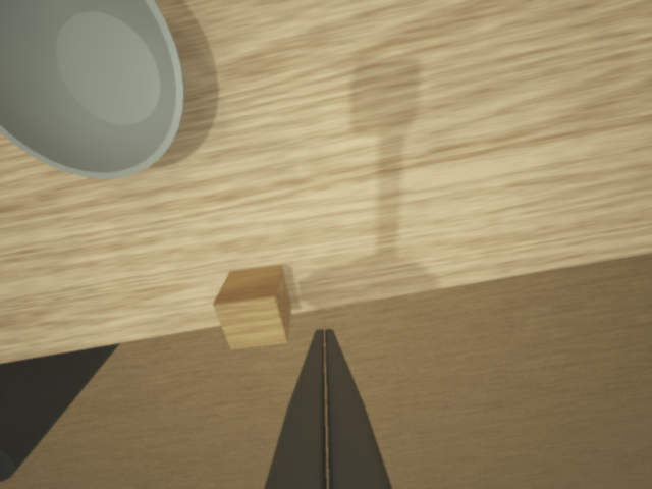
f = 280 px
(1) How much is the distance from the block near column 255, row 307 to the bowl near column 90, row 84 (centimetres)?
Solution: ~14.5 cm
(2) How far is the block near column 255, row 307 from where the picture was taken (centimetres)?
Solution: ~16.8 cm
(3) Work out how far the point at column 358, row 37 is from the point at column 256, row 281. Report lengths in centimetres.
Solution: ~14.9 cm
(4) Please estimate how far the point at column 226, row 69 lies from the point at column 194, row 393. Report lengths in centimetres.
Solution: ~178.6 cm
